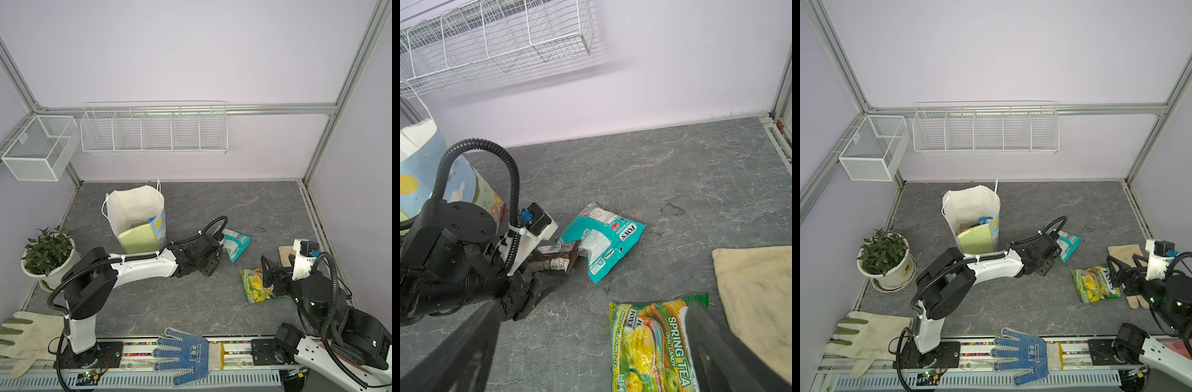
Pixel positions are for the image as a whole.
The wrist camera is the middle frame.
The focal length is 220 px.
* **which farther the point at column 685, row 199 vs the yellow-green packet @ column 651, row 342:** the point at column 685, row 199
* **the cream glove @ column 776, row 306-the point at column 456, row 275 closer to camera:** the point at column 456, row 275
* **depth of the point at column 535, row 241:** 0.304 m
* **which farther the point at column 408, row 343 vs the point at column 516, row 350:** the point at column 408, row 343
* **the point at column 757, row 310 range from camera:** 0.321 m
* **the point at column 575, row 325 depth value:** 0.372 m
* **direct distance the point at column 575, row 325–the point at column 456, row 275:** 0.220 m
